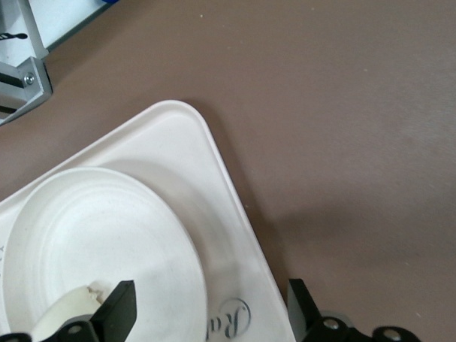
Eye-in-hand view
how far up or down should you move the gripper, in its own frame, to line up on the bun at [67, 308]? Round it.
down: 2 inches
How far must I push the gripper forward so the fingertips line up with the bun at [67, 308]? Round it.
approx. 3 inches
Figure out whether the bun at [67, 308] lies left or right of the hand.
left
